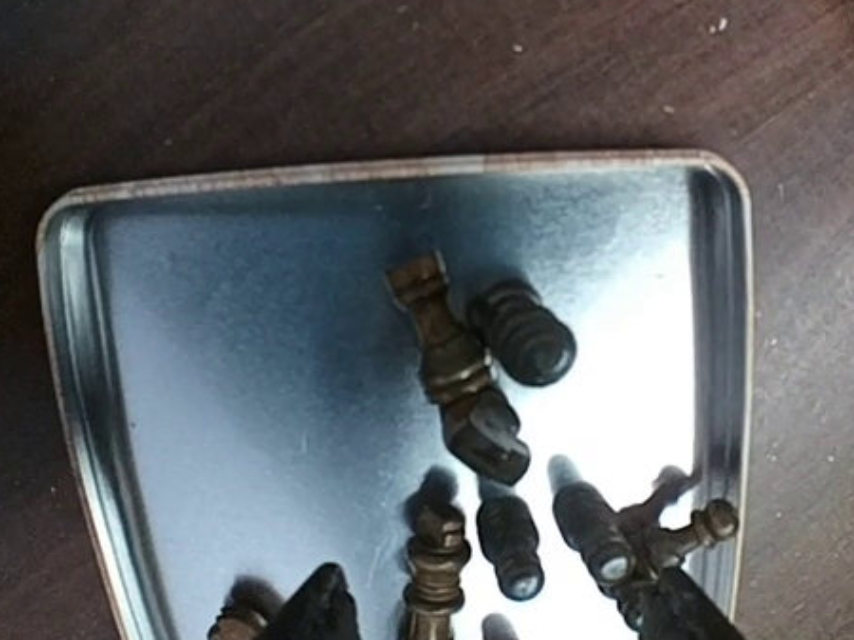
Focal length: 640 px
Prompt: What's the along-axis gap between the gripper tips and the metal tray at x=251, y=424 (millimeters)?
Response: 53

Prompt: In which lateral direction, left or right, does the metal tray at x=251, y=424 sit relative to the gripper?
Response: left

